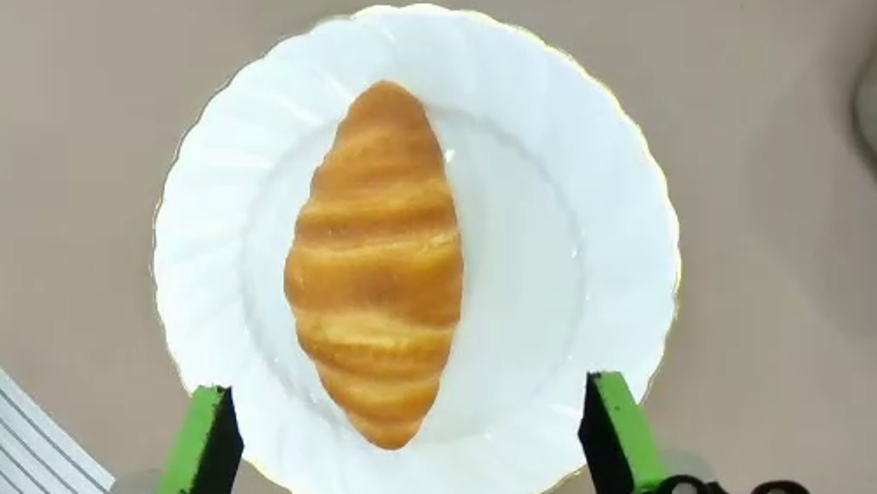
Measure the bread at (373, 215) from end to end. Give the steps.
True span ≈ 14.4 cm
Edges: (373, 84), (373, 444)
Apparent span = 444 - 84 = 360 px
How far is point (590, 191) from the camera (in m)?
0.240
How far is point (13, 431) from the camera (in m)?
0.498
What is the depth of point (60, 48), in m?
0.274
